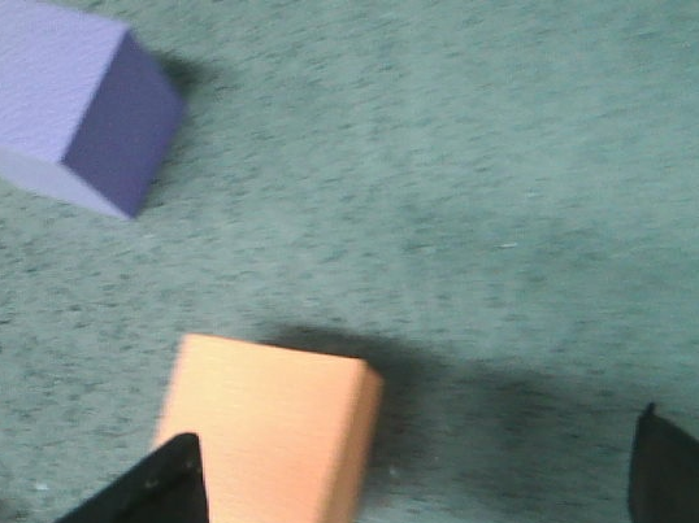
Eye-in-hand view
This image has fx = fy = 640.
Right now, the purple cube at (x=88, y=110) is 19.6 cm from the gripper tips.
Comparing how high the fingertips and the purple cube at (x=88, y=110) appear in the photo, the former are lower.
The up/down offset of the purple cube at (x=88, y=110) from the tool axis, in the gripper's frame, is 5.2 cm up.
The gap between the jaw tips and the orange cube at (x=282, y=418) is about 9.7 cm.
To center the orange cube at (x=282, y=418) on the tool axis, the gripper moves 4.3 cm left and 3.7 cm down.
